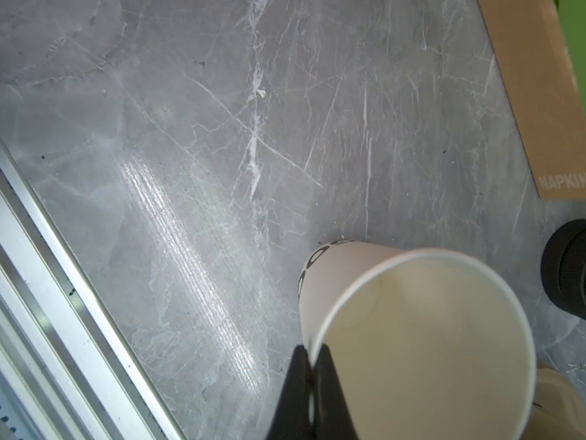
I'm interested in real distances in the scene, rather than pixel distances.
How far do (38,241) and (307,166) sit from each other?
0.23m

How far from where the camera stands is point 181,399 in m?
0.24

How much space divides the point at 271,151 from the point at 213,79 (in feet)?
0.24

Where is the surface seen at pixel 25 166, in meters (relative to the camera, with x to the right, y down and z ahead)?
(-0.213, -0.040, 0.227)

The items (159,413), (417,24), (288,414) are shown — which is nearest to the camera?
(288,414)

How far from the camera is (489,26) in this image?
221 millimetres

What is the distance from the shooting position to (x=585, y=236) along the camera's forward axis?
21.9 cm

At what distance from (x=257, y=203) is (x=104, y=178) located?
0.412 ft

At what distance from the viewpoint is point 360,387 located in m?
0.14

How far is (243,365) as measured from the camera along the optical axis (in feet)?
0.80

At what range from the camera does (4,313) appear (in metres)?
0.24

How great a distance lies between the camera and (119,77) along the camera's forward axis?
0.732 ft

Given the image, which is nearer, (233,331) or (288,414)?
(288,414)

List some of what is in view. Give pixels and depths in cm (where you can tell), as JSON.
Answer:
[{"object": "bench", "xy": [188, 142], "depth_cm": 22.8}, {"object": "paper cup", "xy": [425, 347]}]

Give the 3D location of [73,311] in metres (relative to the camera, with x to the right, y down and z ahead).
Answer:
(-0.181, 0.070, 0.238)

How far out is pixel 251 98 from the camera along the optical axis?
226 millimetres

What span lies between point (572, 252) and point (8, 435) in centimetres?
50.6

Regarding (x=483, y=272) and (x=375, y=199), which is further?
(x=375, y=199)
